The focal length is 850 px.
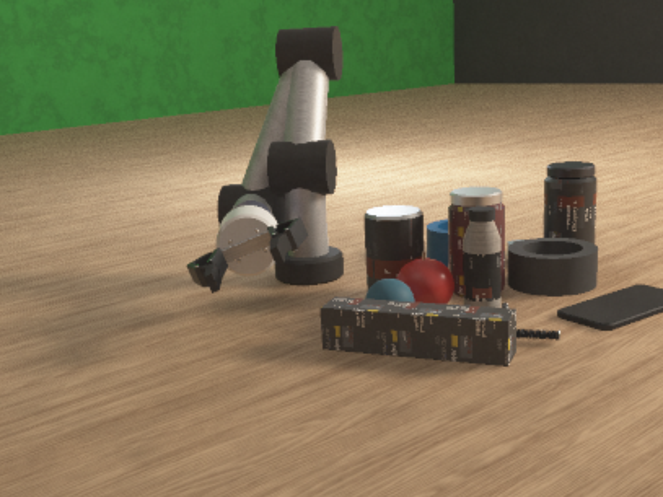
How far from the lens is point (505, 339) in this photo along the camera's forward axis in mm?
830

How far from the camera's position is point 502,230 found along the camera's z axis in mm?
1049

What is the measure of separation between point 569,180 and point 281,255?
1.531ft

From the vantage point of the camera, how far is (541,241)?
1.129 metres

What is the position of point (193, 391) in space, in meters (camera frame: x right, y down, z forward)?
(-0.134, 0.139, 0.820)

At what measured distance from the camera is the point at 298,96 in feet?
3.831

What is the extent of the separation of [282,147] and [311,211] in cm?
9.3

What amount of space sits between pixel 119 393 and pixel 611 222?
92.4 centimetres

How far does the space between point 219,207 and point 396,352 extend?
1.326 feet

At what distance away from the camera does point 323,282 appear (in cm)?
116.0

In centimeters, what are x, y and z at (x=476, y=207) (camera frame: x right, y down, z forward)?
(16.9, -4.7, 99.9)

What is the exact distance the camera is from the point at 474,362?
84.8cm

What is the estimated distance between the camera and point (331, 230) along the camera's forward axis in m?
1.489

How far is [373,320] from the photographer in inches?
34.67

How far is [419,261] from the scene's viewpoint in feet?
3.288

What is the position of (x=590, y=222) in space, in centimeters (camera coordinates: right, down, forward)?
(35.7, -3.6, 117.6)
